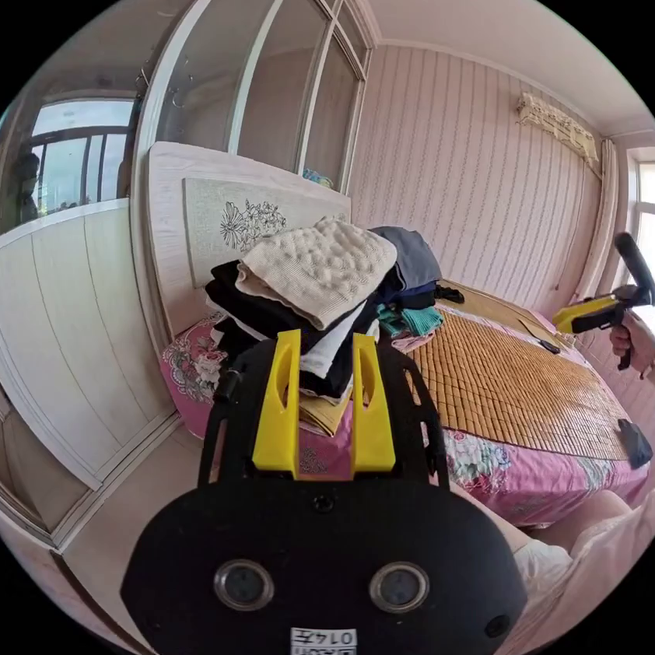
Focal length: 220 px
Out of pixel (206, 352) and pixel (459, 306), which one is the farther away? Pixel (459, 306) is deeper.
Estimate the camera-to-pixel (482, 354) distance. Close to 0.73 m.
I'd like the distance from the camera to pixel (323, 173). Estimated at 1.69 m.
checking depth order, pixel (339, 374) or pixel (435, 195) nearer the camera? Pixel (339, 374) is closer.
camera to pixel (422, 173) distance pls 1.63 m.
